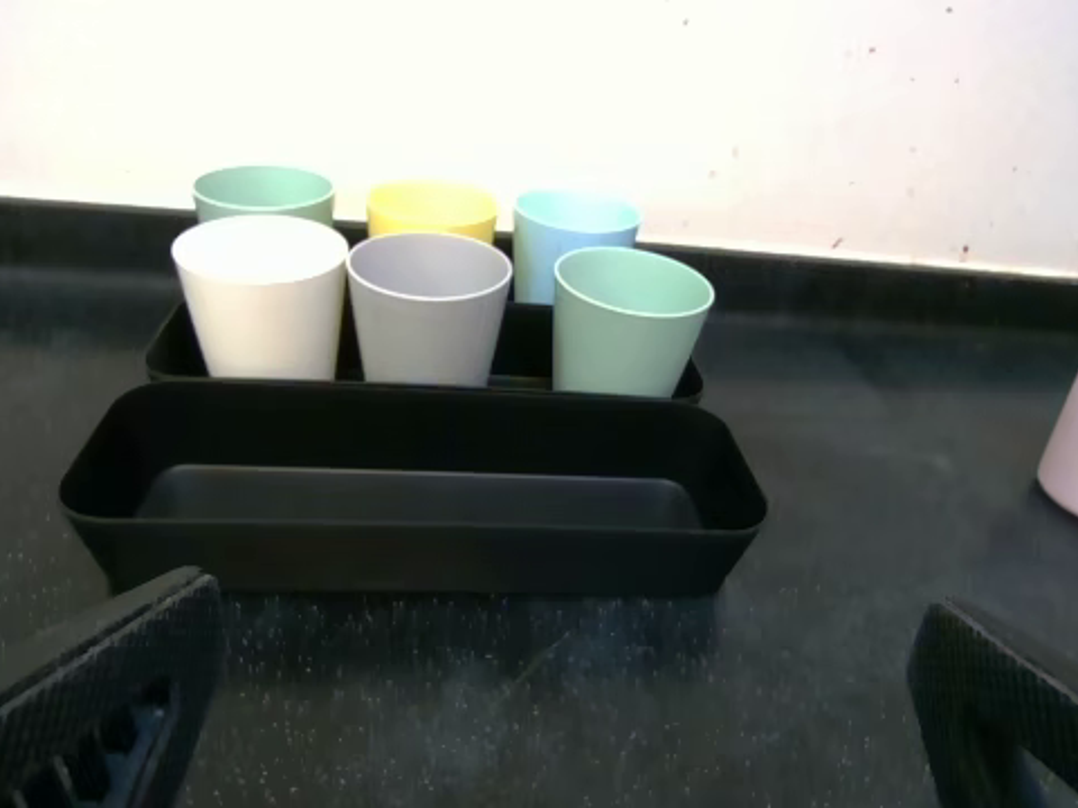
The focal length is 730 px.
Estimate the physical length of the tray near (293, 485) from the picture.
A) 15 cm
B) 46 cm
C) 81 cm
D) 26 cm
-> D
For the yellow cup near (407, 205) and the tray near (293, 485), whose distance to the camera is larger?
A) the yellow cup
B) the tray
-> A
Estimate how far the tray near (293, 485) lies from the yellow cup near (407, 205) in the physical scene.
A) 17 cm
B) 36 cm
C) 8 cm
-> A
